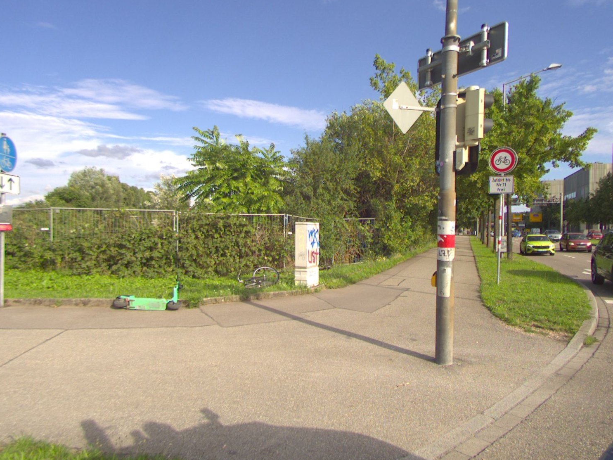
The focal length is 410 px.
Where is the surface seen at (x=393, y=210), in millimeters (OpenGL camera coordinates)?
(3758, 818, -17695)

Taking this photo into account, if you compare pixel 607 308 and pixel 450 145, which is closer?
pixel 607 308

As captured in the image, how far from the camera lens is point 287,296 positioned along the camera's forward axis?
27.9ft

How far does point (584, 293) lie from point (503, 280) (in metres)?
2.30

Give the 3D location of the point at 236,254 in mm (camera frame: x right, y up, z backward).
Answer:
(-2164, -730, -12620)

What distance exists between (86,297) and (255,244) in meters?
6.45

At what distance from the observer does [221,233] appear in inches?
487

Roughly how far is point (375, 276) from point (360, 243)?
227 inches

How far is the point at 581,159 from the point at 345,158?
959 cm

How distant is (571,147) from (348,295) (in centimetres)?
1276

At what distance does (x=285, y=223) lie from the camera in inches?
518

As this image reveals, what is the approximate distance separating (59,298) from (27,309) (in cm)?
47

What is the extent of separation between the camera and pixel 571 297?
8456mm

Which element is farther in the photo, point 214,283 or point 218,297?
point 214,283

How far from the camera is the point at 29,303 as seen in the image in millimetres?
7019

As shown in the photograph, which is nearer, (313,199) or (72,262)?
(72,262)

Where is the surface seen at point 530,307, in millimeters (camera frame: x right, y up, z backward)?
(4219, -1398, -7747)

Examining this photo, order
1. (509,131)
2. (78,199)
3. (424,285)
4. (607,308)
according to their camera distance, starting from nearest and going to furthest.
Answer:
1. (607,308)
2. (424,285)
3. (509,131)
4. (78,199)

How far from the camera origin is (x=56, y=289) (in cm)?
870

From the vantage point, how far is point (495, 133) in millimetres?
19022

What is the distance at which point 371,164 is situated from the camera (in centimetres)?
1595

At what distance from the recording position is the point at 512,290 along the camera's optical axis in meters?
9.73

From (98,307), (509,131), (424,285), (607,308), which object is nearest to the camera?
(98,307)
